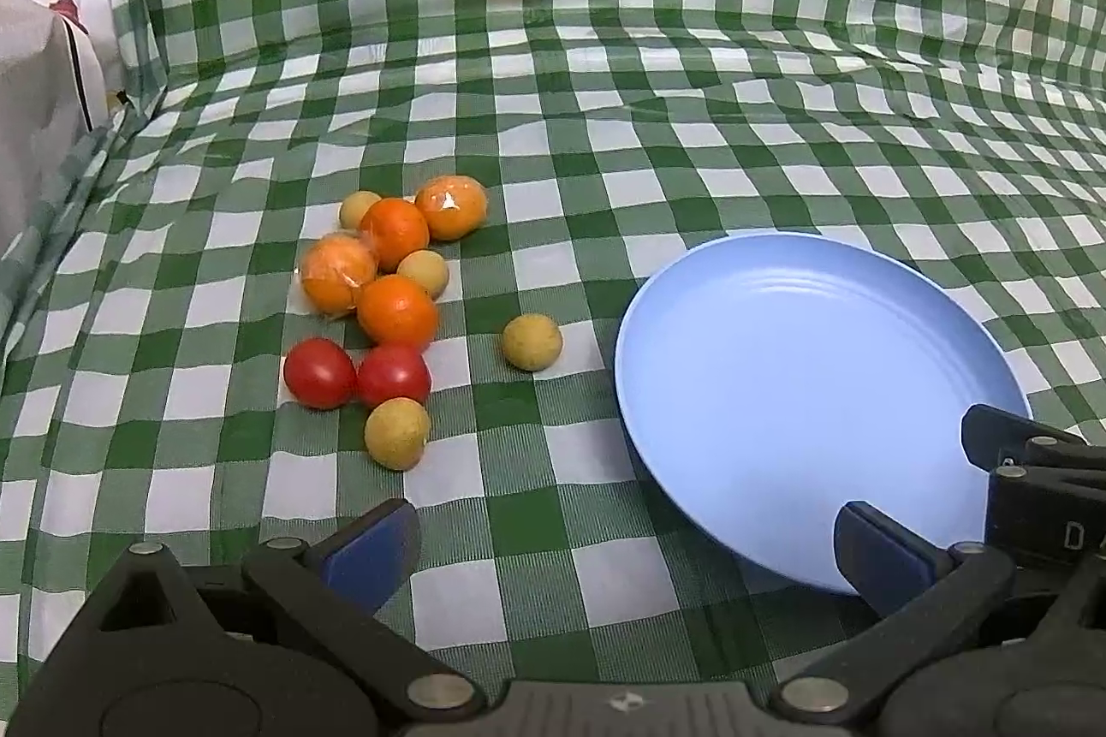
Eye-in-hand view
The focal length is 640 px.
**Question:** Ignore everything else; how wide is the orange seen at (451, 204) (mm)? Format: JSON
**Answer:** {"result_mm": 36}

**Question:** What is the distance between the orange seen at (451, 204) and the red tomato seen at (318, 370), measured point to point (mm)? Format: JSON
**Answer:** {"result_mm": 125}

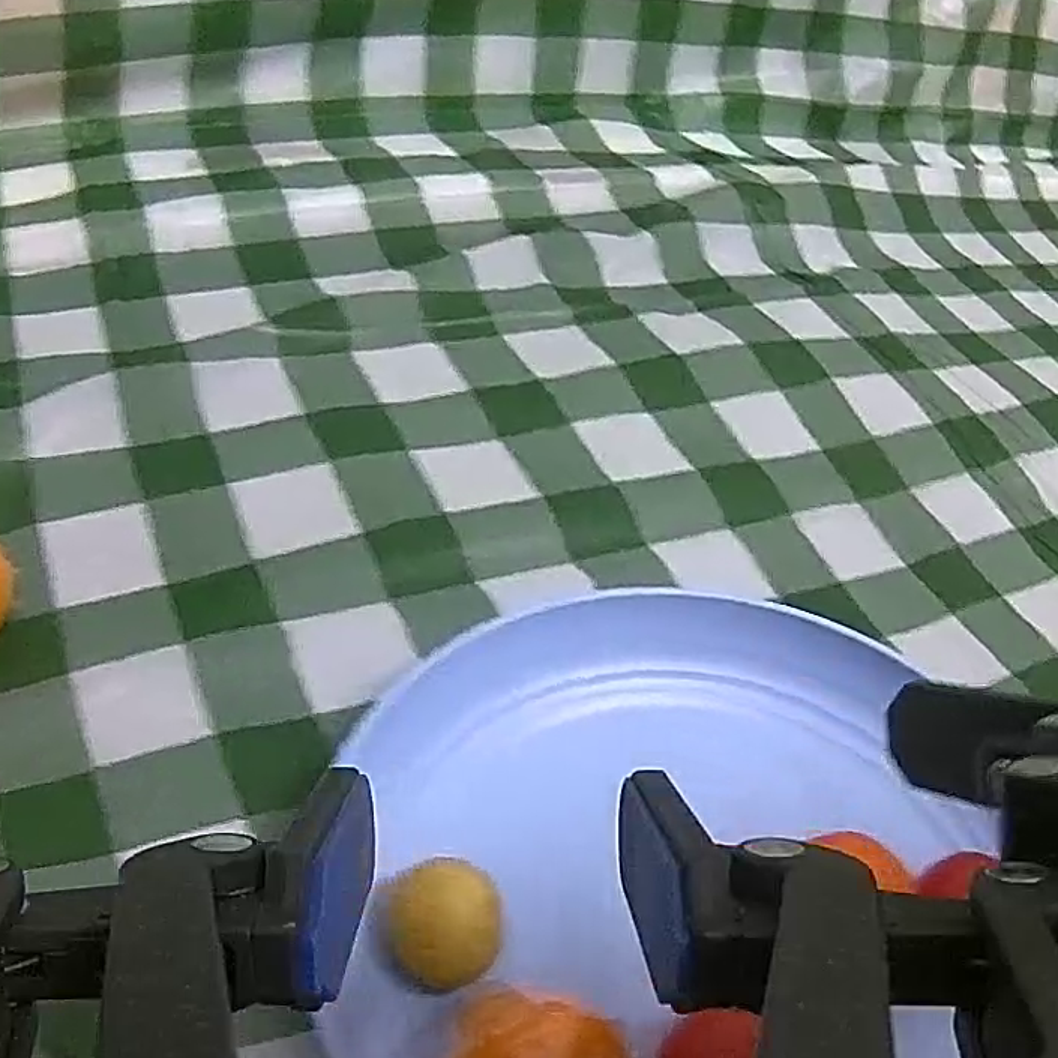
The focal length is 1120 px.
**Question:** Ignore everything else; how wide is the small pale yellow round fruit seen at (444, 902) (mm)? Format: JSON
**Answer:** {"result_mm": 26}

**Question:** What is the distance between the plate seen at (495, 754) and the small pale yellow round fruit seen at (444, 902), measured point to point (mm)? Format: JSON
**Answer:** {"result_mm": 57}

